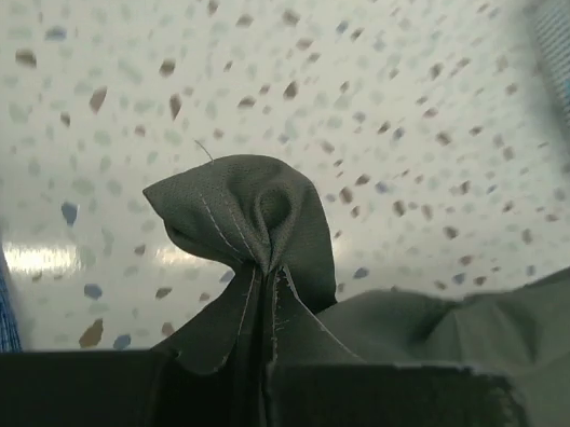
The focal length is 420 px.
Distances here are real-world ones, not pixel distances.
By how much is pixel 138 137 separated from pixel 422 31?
1.392ft

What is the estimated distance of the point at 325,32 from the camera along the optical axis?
527mm

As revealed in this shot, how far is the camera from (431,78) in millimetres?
571

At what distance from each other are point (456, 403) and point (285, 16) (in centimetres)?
54.5

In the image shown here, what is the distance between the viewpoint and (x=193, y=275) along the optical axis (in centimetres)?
40.3

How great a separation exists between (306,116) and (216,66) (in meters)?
0.116

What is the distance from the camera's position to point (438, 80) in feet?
1.888

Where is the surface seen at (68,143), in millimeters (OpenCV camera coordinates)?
(-202, -65, 391)

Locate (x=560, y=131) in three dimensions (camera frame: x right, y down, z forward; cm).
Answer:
(43.0, -12.9, 64.0)

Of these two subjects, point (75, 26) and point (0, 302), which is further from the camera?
point (75, 26)

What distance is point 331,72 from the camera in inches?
20.28

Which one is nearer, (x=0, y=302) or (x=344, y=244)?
(x=0, y=302)

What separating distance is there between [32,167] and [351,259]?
0.325 metres

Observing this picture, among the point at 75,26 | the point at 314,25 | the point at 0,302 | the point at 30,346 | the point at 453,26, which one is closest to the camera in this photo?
the point at 0,302

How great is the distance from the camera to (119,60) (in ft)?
1.399

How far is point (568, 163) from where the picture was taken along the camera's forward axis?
62.8 centimetres

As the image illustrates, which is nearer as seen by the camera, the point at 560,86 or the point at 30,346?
the point at 30,346

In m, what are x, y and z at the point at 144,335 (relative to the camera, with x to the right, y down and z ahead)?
(-0.125, 0.108, 0.376)

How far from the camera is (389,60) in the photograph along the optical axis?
0.552m

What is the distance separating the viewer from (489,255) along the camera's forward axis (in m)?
0.533

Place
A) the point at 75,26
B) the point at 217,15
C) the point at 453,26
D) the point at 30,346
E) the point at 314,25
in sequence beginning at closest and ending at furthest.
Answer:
the point at 30,346, the point at 75,26, the point at 217,15, the point at 314,25, the point at 453,26

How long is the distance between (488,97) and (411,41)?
142 millimetres

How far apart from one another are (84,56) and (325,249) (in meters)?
0.373
